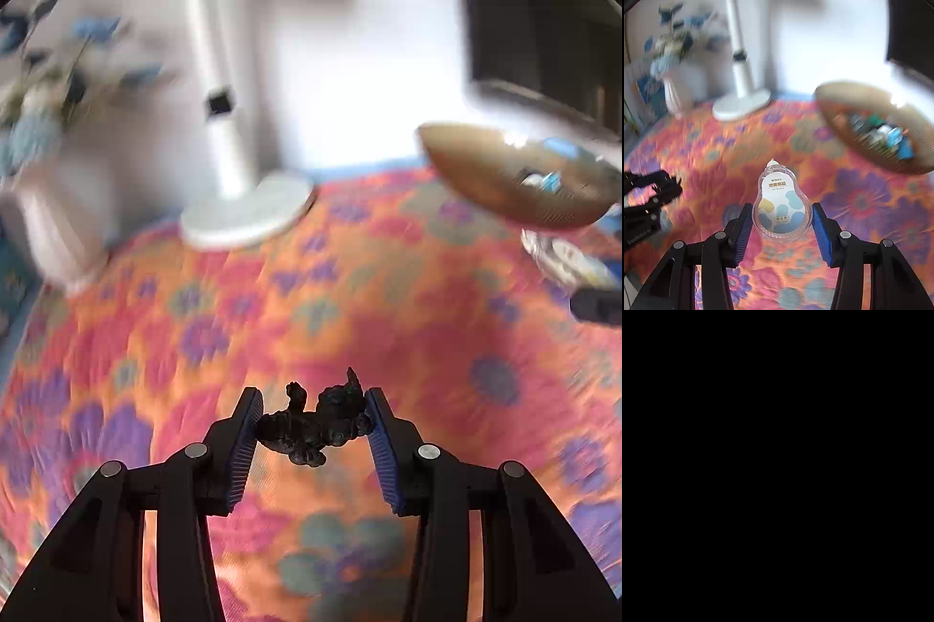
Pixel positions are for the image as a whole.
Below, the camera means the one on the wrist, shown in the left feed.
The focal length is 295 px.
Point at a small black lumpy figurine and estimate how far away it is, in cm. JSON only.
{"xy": [314, 424], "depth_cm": 10.1}
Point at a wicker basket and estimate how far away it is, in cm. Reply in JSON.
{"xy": [481, 172], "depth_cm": 20.5}
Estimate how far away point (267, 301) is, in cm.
21.3
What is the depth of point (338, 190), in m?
0.33
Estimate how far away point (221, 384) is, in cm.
16.8
